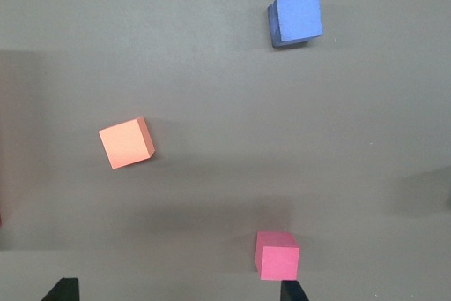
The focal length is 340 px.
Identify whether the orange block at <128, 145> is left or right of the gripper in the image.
Left
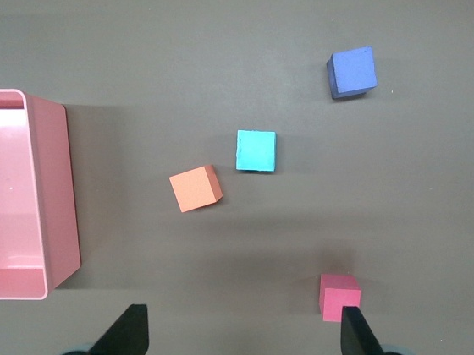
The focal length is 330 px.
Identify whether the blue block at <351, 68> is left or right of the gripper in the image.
Right
